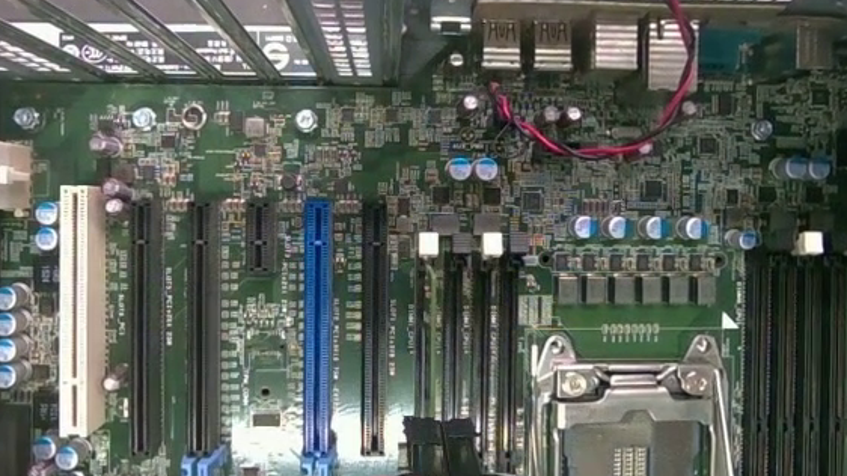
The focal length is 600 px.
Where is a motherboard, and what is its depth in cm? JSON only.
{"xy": [314, 265], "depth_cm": 21.5}
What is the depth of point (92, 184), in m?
0.217
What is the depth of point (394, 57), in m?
0.189
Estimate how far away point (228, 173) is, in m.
0.220
